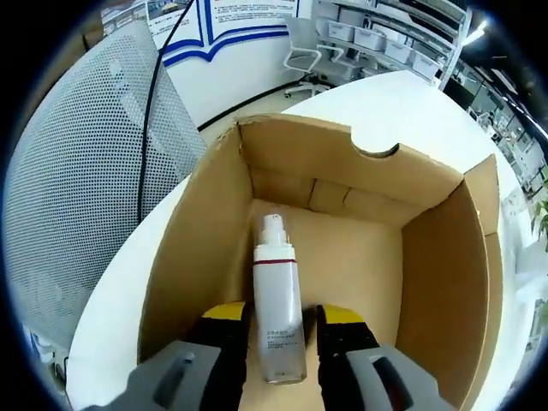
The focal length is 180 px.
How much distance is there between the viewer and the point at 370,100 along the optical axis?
26.8 centimetres

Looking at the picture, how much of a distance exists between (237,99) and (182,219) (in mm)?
1720

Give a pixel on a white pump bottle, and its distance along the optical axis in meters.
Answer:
[276, 310], 0.094 meters

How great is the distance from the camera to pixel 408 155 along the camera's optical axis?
7.9cm

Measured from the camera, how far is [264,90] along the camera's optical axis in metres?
1.454

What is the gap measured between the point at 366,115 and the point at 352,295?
271 mm

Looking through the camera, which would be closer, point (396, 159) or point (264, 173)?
point (396, 159)

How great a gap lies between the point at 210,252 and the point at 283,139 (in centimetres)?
7.5

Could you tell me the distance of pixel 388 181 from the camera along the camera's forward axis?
0.332 feet

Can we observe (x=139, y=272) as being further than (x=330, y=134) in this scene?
Yes

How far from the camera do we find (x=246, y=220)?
0.475 feet

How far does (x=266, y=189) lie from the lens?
141 millimetres

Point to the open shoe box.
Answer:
(445, 248)

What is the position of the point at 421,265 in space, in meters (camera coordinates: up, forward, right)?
(-0.035, 0.110, 0.110)

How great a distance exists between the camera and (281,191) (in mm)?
140

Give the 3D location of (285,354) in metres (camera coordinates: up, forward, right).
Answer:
(-0.075, 0.081, 0.001)

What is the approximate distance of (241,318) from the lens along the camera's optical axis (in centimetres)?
8.3

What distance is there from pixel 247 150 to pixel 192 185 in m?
0.051

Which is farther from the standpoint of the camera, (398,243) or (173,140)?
(173,140)
